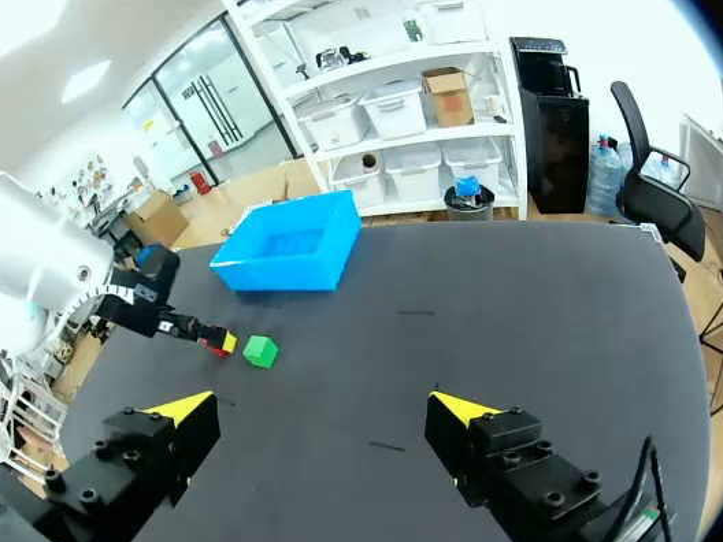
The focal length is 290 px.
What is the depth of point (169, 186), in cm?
406.9
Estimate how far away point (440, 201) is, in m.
1.432
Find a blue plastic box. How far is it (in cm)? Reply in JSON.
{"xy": [289, 245], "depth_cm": 54.2}
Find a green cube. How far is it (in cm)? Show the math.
Position in the image: (260, 349)
Opposite edges: (247, 344), (276, 359)
Span in pixels = √((276 - 247)² + (359 - 344)²) = 33 px
Real span ≈ 4.3 cm
Distance from the camera = focal length × real span / span in pixels = 290 × 4.3 / 33 = 37.8 cm
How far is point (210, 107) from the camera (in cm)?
308.0
